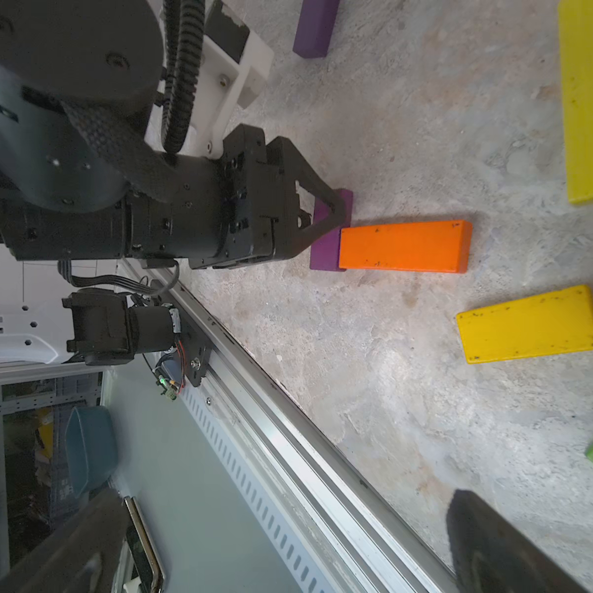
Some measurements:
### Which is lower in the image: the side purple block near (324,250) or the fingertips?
the fingertips

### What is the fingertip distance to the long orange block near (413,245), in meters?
0.175 m

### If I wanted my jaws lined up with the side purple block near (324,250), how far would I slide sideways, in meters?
0.029 m to the right

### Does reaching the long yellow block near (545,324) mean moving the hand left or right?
right

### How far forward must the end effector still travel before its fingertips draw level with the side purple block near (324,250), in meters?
0.204 m

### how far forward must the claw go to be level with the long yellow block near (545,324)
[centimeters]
8.7 cm

